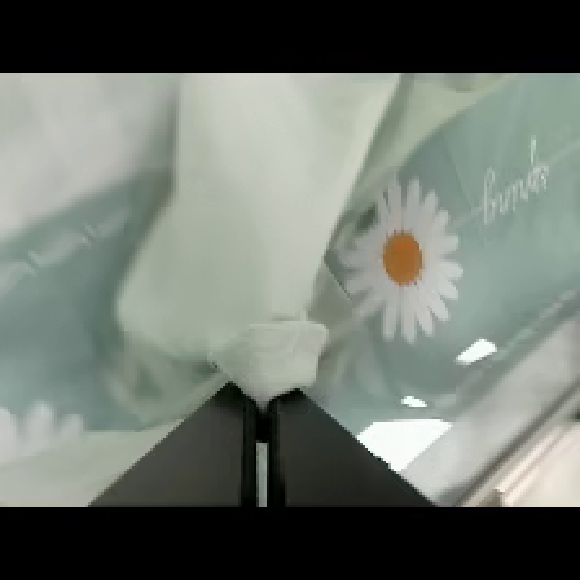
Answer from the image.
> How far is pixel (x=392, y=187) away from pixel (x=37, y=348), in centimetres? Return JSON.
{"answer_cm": 27.9}
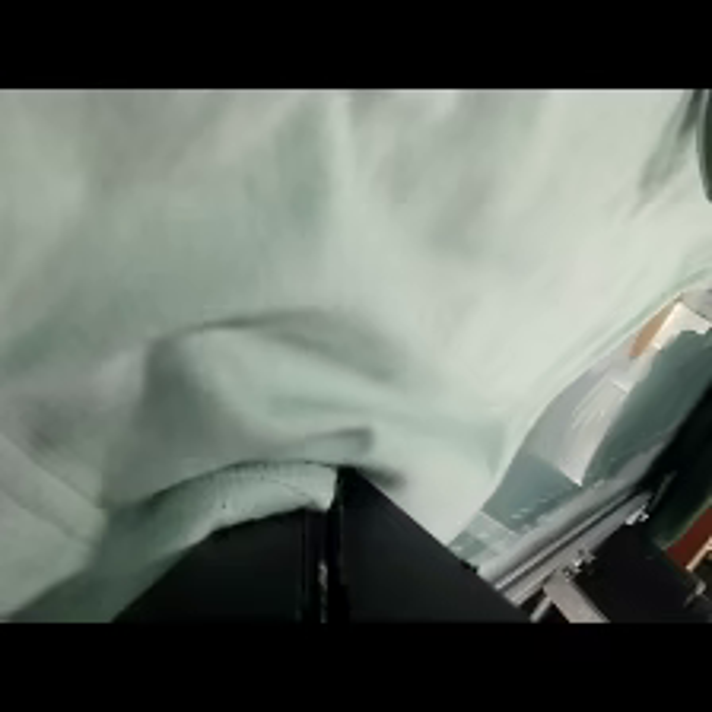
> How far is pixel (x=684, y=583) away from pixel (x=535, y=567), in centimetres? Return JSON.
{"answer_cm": 16.5}
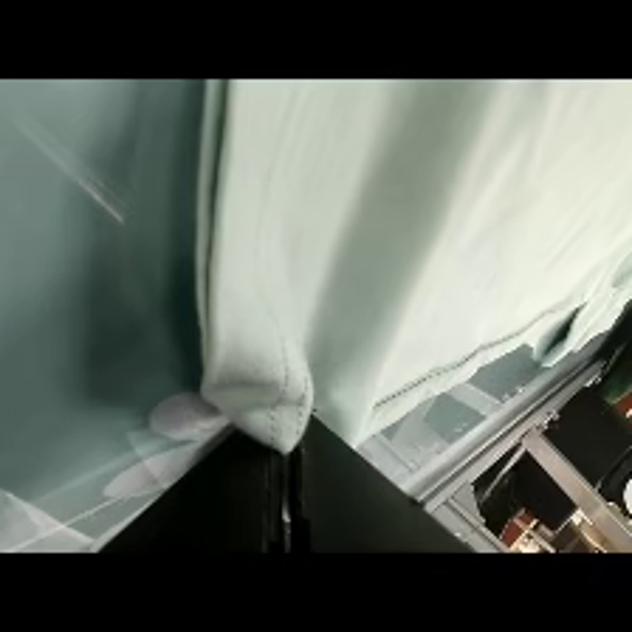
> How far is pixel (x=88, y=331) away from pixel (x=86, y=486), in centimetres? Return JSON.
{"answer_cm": 4.5}
